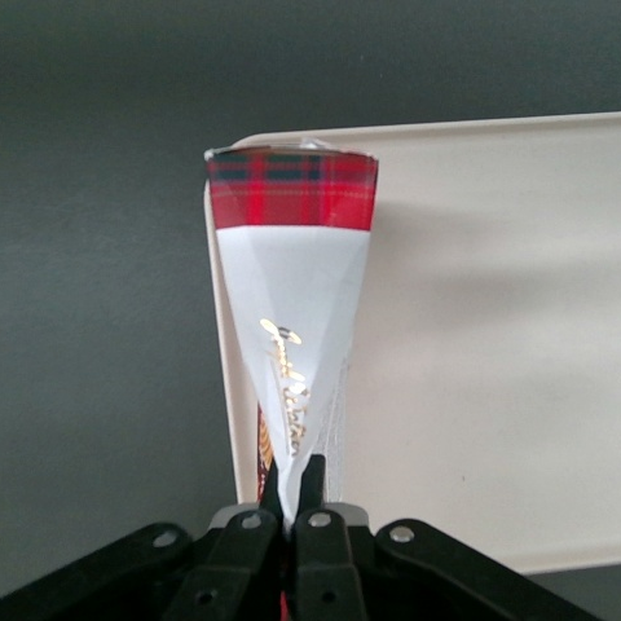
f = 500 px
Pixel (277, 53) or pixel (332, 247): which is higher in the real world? pixel (332, 247)
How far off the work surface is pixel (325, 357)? 152 mm
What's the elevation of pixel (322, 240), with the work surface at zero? 145 mm
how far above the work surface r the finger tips 126 mm
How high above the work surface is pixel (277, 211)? 143 mm
